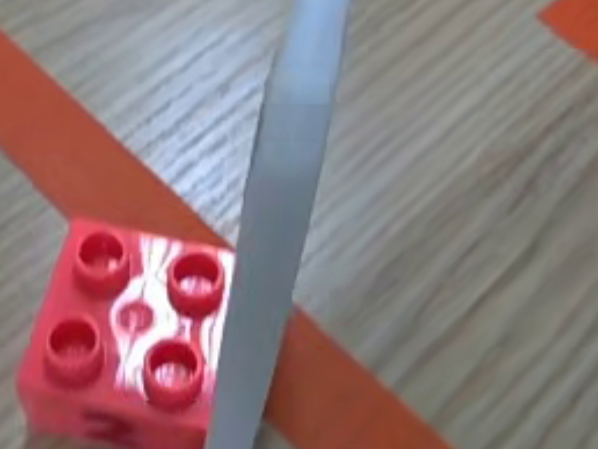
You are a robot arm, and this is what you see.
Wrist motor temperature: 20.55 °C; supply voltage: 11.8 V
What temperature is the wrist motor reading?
20.55 °C
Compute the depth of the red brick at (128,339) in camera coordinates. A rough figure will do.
The red brick at (128,339) sits about 14 centimeters away.
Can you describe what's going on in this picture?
A red toy brick sits at the lower left on a wood-grain surface, partly over an orange strip that runs diagonally across the view. A long, pale grey bar, probably a gripper finger, comes down from the top and covers the brick's right edge. Another bit of orange shows in the top right corner.
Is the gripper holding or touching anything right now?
It doesn't seem to be holding anything, though the pale grey finger overlaps the side of the red brick in view, so I can't tell whether they're touching.
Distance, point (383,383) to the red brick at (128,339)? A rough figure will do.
I get 5 centimeters.
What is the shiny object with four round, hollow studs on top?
A red toy building brick
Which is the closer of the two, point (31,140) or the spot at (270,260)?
I'd say the spot at (270,260).
